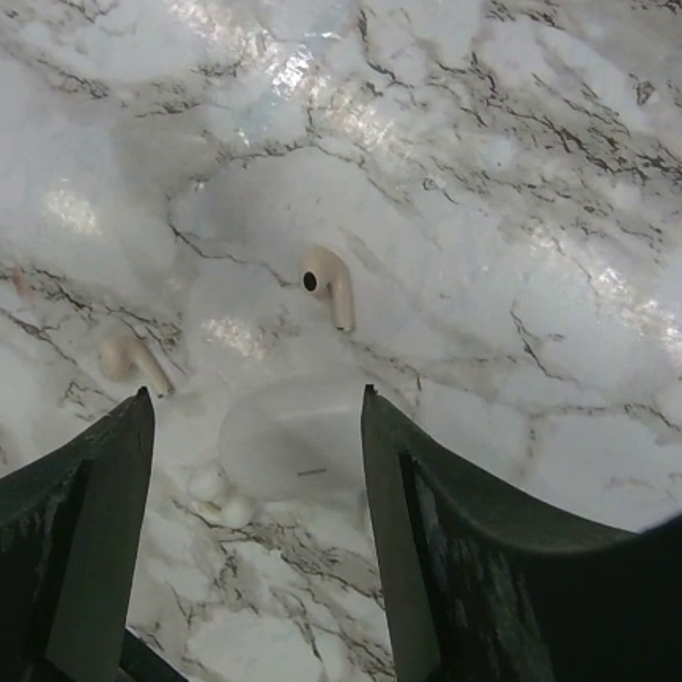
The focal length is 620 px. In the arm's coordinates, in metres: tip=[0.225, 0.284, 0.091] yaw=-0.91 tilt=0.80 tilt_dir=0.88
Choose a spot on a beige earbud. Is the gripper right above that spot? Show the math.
Beige earbud: pixel (325, 271)
Where the gripper would land: (310, 362)
Offset right in the picture ≈ 0.007 m
Offset up in the picture ≈ 0.032 m
Picture right, in the arm's axes = (cos(yaw), sin(yaw)) = (cos(-0.91), sin(-0.91)) = (0.614, -0.790)
Picture up, in the arm's axes = (-sin(yaw), cos(yaw)) = (0.790, 0.614)
Move = offset right × picture right + offset up × picture up = 0.007 × (0.614, -0.790) + 0.032 × (0.790, 0.614) = (0.030, 0.014) m
Goal = tip + move = (0.225, 0.284) + (0.030, 0.014) = (0.255, 0.298) m
Distance to move = √(0.030² + 0.014²) = 0.033 m
Lined up (within 0.02 m)? 0.033 ≥ 0.02, so no
